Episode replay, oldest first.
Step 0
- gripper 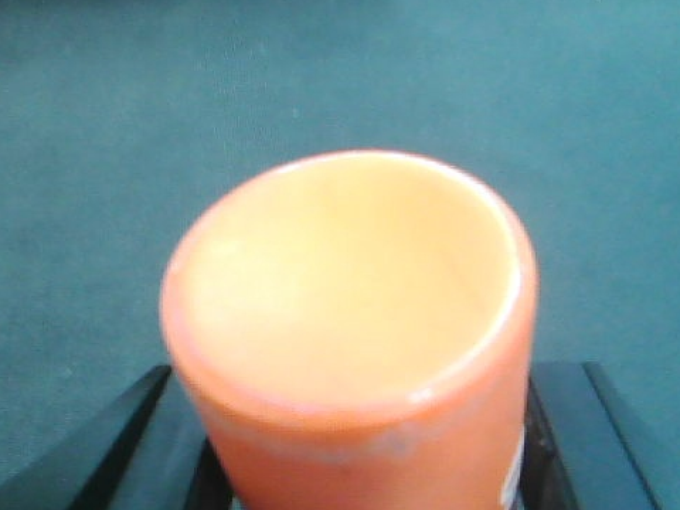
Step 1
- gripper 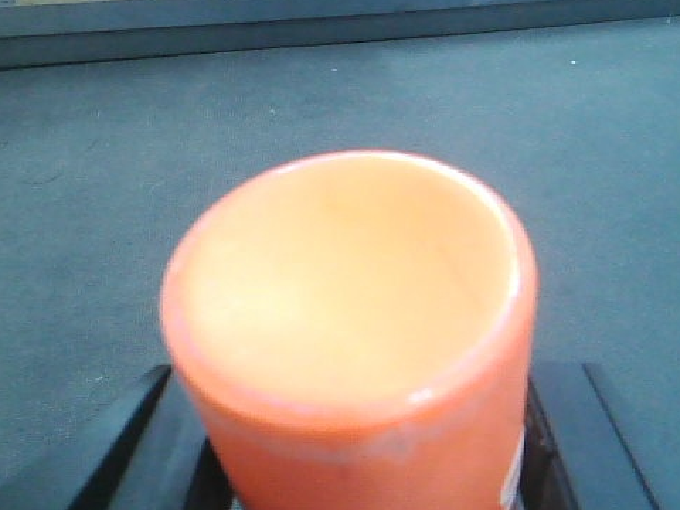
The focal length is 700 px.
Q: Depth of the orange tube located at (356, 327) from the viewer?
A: 84mm
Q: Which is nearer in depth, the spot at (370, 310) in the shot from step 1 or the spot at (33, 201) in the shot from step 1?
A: the spot at (370, 310) in the shot from step 1
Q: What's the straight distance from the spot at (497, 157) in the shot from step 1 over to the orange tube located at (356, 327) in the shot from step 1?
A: 663mm
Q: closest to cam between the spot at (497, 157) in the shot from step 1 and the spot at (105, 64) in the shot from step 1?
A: the spot at (497, 157) in the shot from step 1
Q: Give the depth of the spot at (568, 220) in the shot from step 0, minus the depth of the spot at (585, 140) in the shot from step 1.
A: -196mm
